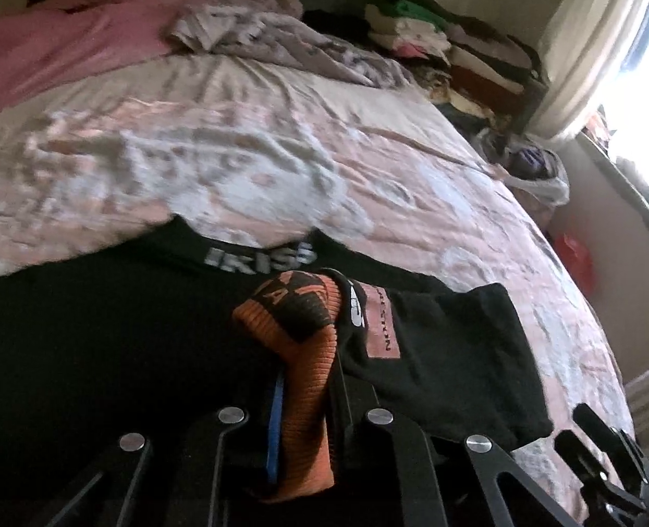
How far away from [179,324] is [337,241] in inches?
6.37

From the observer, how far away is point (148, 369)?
0.575ft

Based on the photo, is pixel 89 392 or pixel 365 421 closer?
pixel 365 421

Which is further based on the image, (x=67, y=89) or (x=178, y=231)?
(x=67, y=89)

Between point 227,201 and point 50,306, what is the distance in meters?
0.197

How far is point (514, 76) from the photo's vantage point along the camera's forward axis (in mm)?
1351

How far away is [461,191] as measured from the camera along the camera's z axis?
1.730 ft

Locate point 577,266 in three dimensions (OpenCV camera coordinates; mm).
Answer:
(1155, -1, 1129)

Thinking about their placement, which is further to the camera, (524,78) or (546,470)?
(524,78)

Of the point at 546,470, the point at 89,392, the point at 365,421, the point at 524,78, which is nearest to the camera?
the point at 365,421

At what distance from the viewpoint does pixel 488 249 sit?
0.429m

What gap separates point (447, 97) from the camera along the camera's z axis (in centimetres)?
136.1

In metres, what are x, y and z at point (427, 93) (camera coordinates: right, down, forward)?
(0.503, -0.819, 1.338)

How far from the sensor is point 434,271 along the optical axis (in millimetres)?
349

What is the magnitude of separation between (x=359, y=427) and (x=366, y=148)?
1.644 feet

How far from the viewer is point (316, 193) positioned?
36.8 cm

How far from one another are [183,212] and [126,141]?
0.487ft

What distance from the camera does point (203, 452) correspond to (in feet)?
0.198

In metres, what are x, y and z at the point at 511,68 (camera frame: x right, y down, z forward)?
(1.066, -1.100, 1.331)

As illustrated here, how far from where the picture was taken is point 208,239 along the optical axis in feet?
0.841

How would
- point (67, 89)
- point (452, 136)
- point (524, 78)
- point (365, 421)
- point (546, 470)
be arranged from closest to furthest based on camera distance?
point (365, 421), point (546, 470), point (67, 89), point (452, 136), point (524, 78)

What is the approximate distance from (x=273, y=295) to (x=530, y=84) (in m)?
2.043

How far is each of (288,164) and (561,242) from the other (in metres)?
1.435
